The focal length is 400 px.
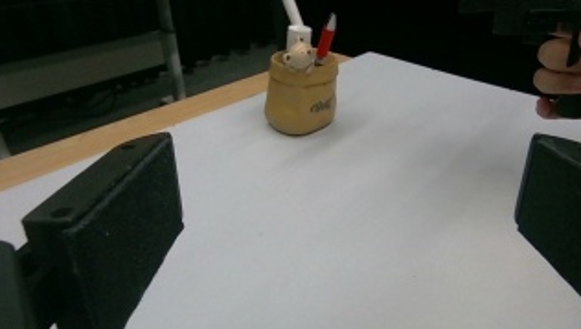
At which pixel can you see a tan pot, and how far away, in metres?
(300, 92), 0.424 metres

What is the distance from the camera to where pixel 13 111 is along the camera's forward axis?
189.2 centimetres

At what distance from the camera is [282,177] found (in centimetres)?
38.6

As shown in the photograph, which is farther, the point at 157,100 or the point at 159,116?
the point at 157,100

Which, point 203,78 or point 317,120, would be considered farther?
point 203,78

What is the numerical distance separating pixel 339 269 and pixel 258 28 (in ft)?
8.439

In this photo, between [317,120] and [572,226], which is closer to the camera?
[572,226]

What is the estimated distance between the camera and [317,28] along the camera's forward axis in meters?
1.459

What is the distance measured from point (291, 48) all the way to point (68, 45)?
1856mm

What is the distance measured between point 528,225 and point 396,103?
44.6cm

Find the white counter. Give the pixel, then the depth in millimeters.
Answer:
(370, 226), 324 millimeters

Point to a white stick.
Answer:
[289,8]

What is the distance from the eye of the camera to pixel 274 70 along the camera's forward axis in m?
0.429

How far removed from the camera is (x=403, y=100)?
1.742 feet

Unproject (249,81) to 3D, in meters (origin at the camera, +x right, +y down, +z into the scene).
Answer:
(-0.063, -0.130, 0.636)

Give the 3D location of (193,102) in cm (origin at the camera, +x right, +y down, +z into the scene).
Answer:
(-13.3, -8.7, 57.0)

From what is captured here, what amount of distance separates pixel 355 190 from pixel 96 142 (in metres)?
0.310

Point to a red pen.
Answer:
(326, 39)

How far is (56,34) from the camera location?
184.4cm

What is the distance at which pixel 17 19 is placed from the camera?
1721 millimetres

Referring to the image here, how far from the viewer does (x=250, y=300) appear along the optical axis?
0.267 m
